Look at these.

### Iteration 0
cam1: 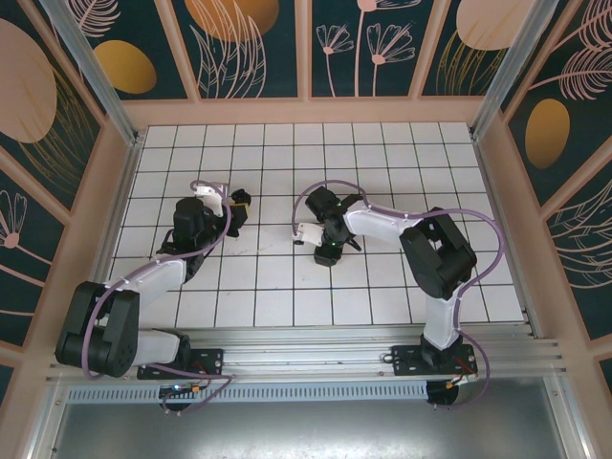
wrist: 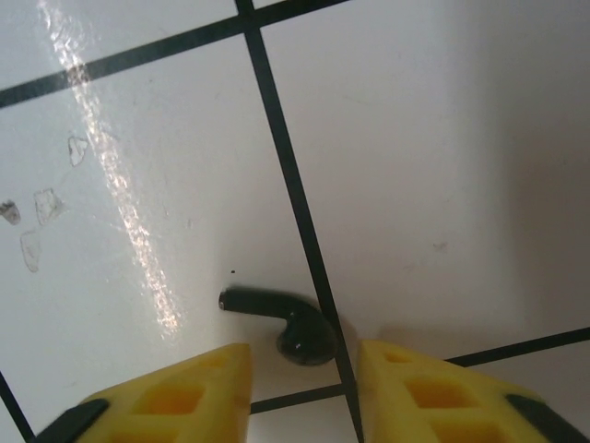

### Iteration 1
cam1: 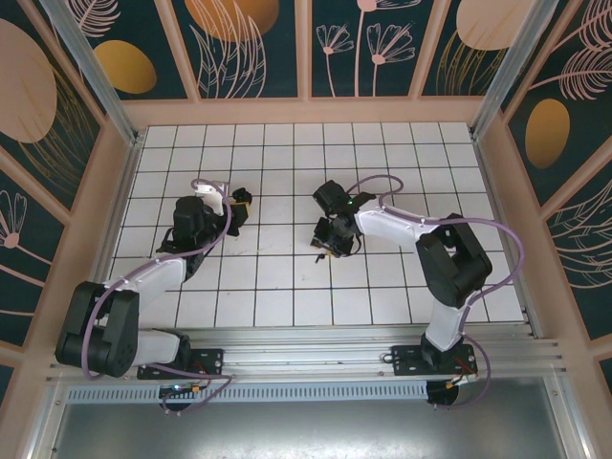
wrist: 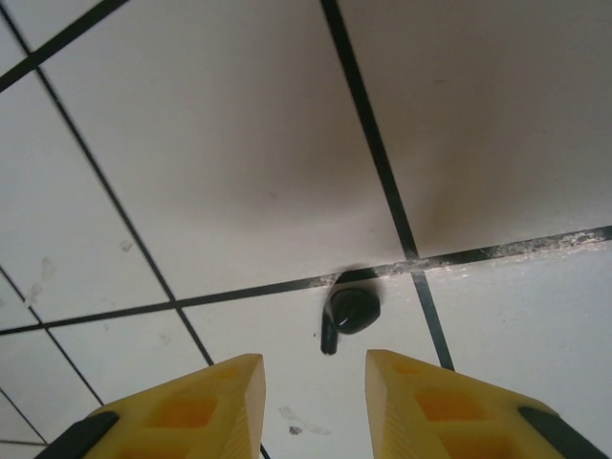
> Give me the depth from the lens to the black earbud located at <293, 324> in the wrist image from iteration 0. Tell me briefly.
9.5 cm from the camera.

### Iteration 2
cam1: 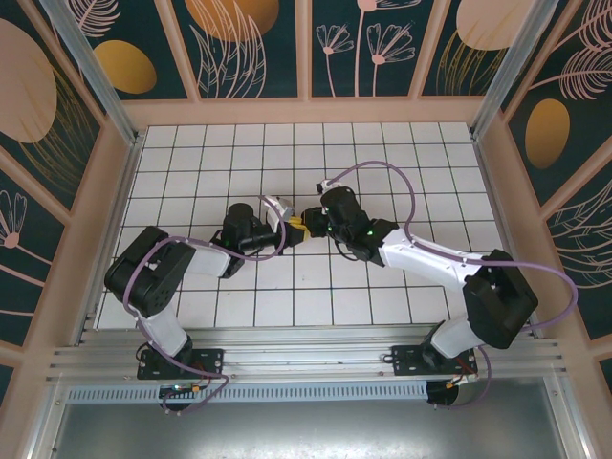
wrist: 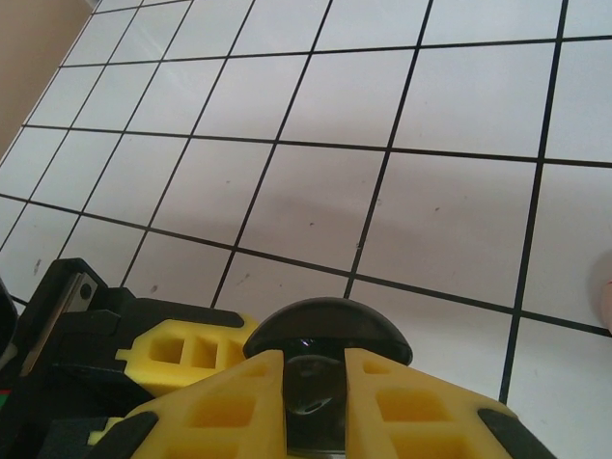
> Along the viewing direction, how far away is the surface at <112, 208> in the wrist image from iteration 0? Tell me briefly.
Approximately 9.3 cm.
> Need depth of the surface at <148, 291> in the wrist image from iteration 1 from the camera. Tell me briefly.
16.0 cm, roughly.
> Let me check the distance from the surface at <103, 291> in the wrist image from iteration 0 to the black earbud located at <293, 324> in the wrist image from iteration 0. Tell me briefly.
~5.3 cm
